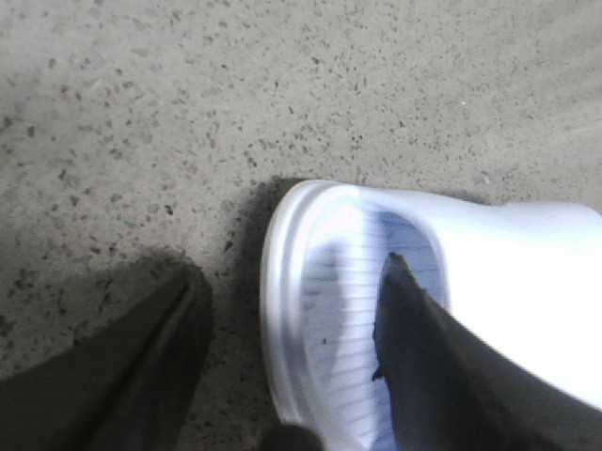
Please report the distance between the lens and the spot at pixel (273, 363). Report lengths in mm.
120mm
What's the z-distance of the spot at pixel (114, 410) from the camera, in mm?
69mm
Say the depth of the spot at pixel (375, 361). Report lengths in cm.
14.9cm
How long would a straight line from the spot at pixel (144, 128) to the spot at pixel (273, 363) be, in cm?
7.4cm
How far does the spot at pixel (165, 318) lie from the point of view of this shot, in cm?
9.1cm
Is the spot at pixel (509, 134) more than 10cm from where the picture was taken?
Yes
